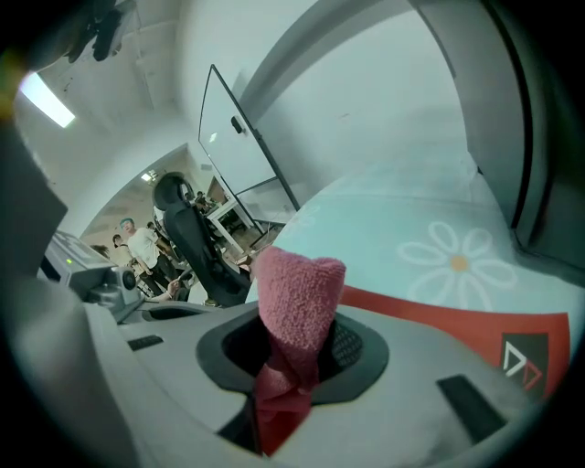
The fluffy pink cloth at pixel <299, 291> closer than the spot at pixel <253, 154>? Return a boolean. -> True
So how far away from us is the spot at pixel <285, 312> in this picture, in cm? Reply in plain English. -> The depth of the spot at pixel <285, 312> is 6.3 cm.
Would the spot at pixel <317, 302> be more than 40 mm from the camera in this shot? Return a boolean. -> True
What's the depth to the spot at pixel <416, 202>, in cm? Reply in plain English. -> In this image, the depth of the spot at pixel <416, 202> is roughly 20.6 cm.
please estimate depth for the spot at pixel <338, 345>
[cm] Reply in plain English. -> The spot at pixel <338, 345> lies at roughly 6.1 cm from the camera.
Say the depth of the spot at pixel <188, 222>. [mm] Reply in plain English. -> From the viewpoint of this photo, the spot at pixel <188, 222> is 593 mm away.
